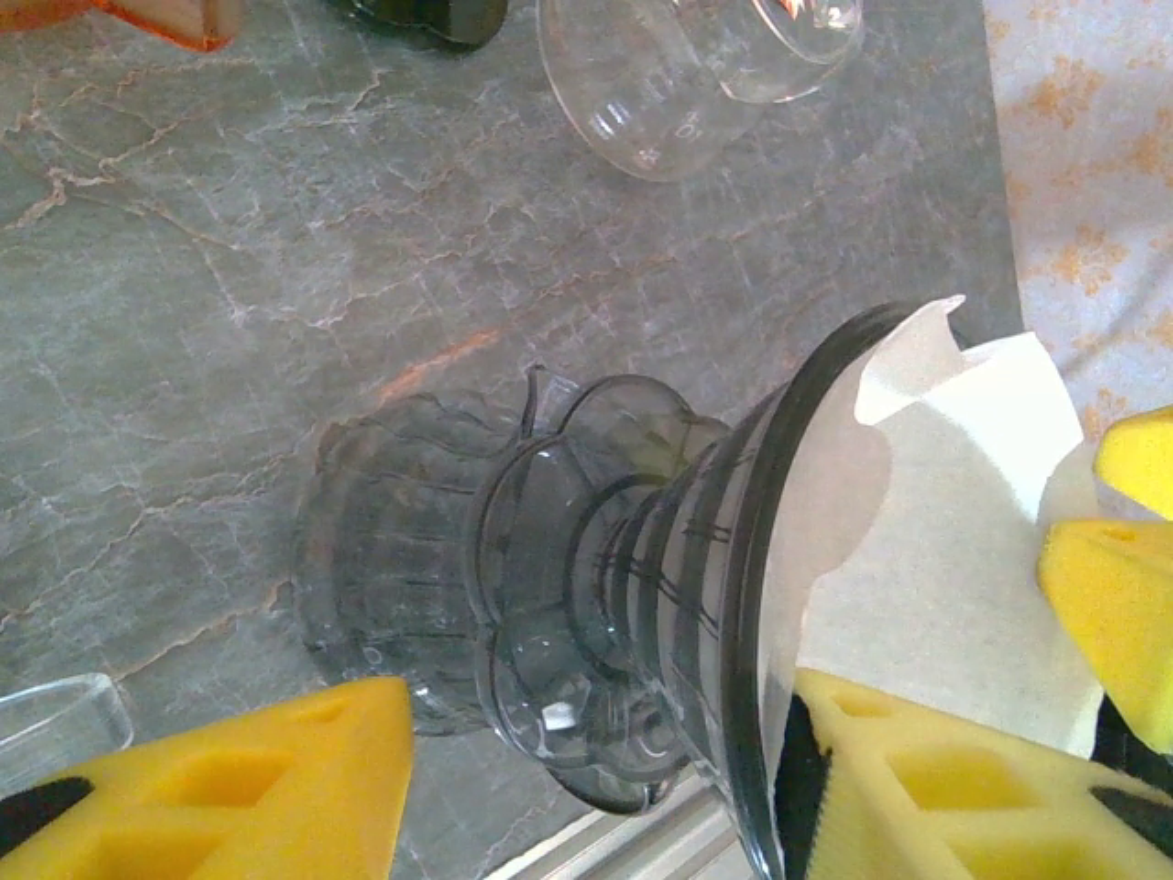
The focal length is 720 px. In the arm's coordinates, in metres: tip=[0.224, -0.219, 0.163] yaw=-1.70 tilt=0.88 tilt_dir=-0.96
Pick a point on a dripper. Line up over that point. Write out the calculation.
Dripper: at (679, 589)
Going straight down, the gripper lands at: (243, 600)
Gap right in the picture ~ 0.017 m
Gap up in the picture ~ 0.014 m
Picture right, in the arm's axes = (cos(yaw), sin(yaw)) = (cos(-1.70), sin(-1.70)) = (-0.129, -0.992)
Picture up, in the arm's axes = (-sin(yaw), cos(yaw)) = (0.992, -0.129)
Move = gap right * picture right + gap up * picture up = 0.017 * (-0.129, -0.992) + 0.014 * (0.992, -0.129) = (0.012, -0.019) m
Target = tip + move = (0.224, -0.219) + (0.012, -0.019) = (0.236, -0.238) m
Distance to move = sqrt(0.012**2 + (-0.019)**2) = 0.022 m
Already lined up (within 0.02 m)? 0.022 >= 0.02, so no
